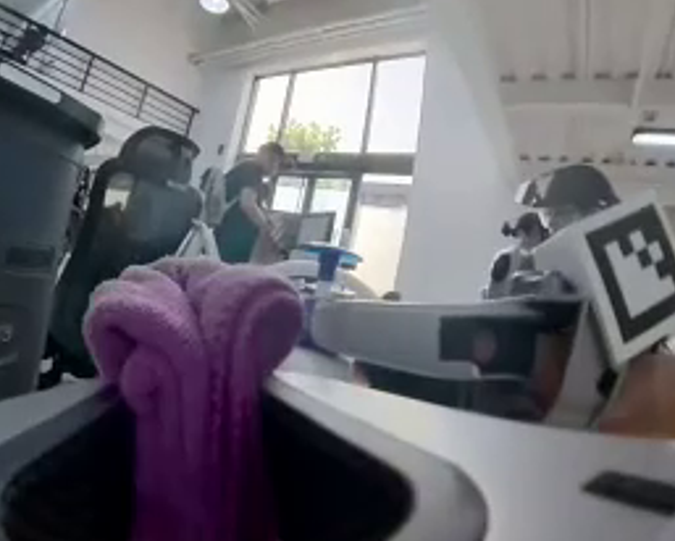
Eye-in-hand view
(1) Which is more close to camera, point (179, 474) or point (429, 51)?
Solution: Point (179, 474)
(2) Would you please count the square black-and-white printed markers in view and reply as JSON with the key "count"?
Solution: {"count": 1}
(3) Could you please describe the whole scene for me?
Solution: A folded purple cloth hangs in the foreground, close to the camera, with pale robot-like equipment around it. Behind it is a bright, high-ceilinged indoor space with a large window, a dark railing and a black chair. A person in dark clothing stands near the window.
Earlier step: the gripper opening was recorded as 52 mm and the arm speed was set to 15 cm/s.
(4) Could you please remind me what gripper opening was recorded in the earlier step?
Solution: The gripper opening was recorded as 52 mm.
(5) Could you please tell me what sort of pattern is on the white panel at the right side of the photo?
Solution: A black-and-white square grid marker
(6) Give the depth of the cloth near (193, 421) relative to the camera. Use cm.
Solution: 8.9 cm
